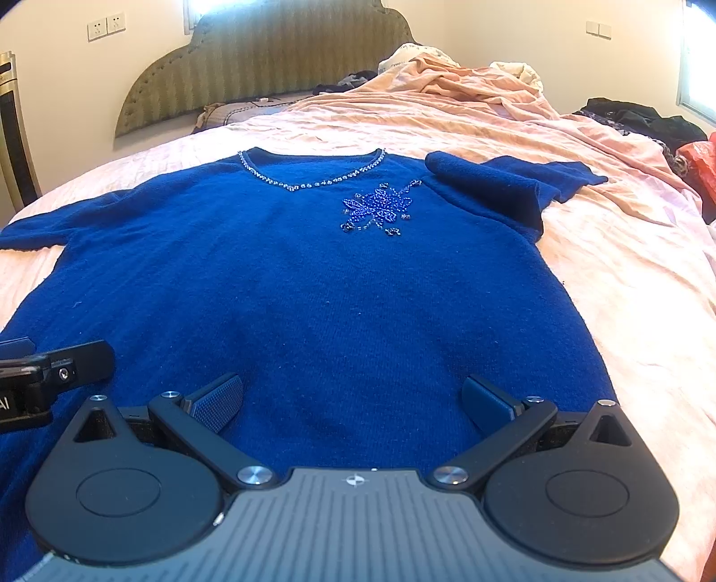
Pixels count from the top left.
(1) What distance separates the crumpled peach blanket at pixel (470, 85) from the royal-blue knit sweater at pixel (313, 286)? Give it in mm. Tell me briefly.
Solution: Around 918 millimeters.
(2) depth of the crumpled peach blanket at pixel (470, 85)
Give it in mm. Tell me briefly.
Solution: 771 millimeters, roughly.
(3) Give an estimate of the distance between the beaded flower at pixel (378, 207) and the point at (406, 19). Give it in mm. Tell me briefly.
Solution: Just about 2266 millimeters.
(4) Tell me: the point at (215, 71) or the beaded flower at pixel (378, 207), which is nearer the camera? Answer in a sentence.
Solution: The beaded flower at pixel (378, 207) is closer.
